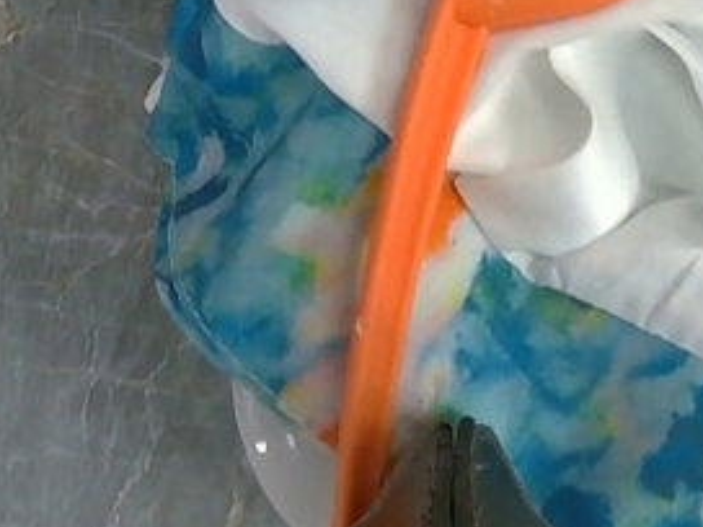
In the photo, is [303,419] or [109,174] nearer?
[303,419]

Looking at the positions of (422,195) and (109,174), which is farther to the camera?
(109,174)

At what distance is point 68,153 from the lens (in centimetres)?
26.3

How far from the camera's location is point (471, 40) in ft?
0.42

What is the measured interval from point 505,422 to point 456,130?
4.3cm

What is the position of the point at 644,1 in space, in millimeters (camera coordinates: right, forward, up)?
(37, 126, 33)

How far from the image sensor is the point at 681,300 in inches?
5.63

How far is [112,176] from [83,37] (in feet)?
0.11

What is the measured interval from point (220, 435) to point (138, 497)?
0.095 ft

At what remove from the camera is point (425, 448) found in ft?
0.43

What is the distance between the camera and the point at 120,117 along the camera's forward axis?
26.0cm

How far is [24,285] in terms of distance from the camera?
0.27 metres

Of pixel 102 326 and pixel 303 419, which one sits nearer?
pixel 303 419

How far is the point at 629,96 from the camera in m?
0.14

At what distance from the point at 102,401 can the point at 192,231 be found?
13.1 cm

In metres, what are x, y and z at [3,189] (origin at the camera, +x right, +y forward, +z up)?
(-0.086, 0.266, 0.018)

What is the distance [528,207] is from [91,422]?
166 mm

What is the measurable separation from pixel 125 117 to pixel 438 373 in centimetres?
14.4

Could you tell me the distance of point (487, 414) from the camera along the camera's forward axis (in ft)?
0.48

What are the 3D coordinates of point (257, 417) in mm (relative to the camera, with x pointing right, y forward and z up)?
(-14, 152, -23)

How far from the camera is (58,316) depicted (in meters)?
0.27
